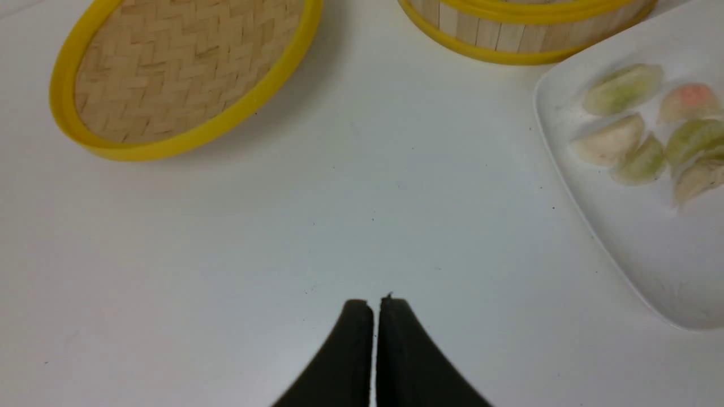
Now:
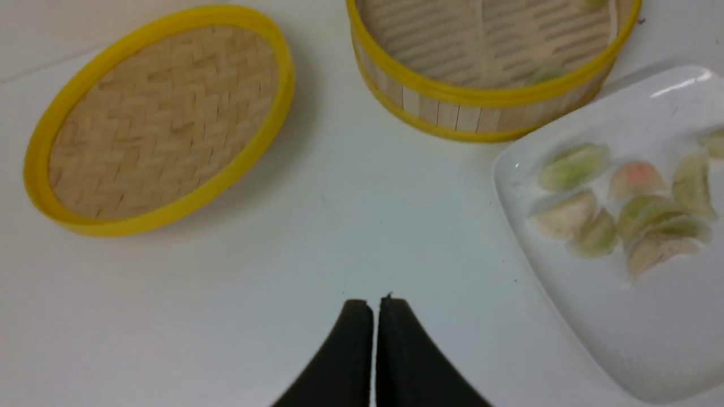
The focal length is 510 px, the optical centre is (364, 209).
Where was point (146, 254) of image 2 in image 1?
[175, 182]
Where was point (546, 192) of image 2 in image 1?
[591, 116]
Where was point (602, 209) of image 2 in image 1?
[650, 134]
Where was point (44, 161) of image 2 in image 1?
[70, 87]
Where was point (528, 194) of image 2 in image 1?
[572, 119]
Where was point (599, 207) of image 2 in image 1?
[647, 132]
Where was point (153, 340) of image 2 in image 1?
[185, 266]
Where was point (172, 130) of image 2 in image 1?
[196, 54]
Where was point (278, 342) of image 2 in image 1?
[308, 270]
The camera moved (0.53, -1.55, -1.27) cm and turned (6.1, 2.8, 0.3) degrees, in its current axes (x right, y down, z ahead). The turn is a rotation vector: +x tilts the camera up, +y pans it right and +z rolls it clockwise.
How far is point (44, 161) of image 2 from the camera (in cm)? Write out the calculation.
In image 1: (70, 87)
Lens distortion: small
Without the rotation = (70, 87) rotated by (-6.1, -2.8, -0.3) degrees = (42, 142)
Disparity in y = 142 - 161 = -19 px
Pixels from centre = 142 - 209 = -67 px
Depth = (focal length * move down - pixels from centre * move ahead) / disparity = (510 * (-1.55) - (-67) * (-1.27)) / (-19) = (-790.5 - 85.09) / (-19) = -875.59 / (-19) = 46.1 cm
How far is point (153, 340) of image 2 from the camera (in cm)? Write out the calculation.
In image 1: (185, 266)
Lens distortion: small
Without the rotation = (185, 266) rotated by (-6.1, -2.8, -0.3) degrees = (153, 325)
Disparity in y = 325 - 340 = -15 px
Pixels from centre = 325 - 209 = 116 px
Depth = (focal length * move down - pixels from centre * move ahead) / disparity = (510 * (-1.55) - 116 * (-1.27)) / (-15) = (-790.5 - (-147.32)) / (-15) = -643.18 / (-15) = 42.9 cm
